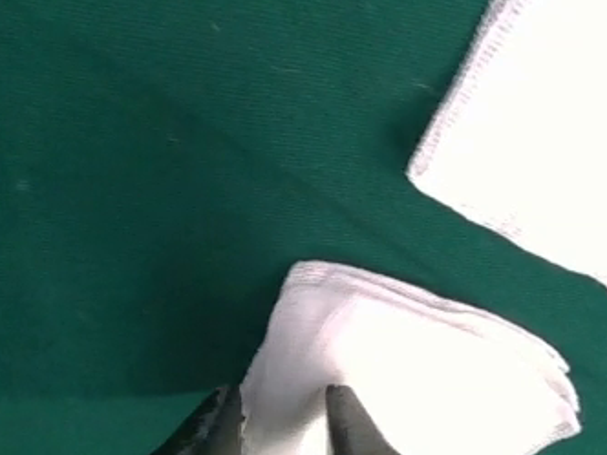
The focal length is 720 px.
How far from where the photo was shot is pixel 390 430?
0.525 ft

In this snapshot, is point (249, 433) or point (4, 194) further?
point (249, 433)

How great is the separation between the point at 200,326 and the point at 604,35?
0.308ft

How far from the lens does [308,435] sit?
0.514 feet

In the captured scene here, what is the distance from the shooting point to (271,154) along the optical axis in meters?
0.131

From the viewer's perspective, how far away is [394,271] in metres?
0.145

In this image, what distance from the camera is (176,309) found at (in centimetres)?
14.4

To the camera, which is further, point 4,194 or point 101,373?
point 101,373

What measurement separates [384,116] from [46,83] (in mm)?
58

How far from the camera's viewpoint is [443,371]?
0.505 ft

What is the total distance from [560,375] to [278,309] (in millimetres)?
68

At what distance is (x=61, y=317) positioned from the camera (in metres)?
0.141

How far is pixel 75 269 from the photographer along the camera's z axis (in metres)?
0.137

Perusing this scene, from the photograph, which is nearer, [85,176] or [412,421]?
[85,176]

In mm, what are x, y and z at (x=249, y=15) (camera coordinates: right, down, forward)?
(-9, -34, 119)

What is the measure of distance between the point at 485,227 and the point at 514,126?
2.3cm

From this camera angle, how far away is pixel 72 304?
14.0 centimetres

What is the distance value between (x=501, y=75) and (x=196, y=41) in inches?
2.08

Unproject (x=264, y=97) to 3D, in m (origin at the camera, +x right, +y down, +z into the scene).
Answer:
(-0.007, -0.022, 0.126)

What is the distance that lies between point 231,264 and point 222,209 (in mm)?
12

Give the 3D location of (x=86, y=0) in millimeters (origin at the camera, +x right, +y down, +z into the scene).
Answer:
(-34, -35, 115)
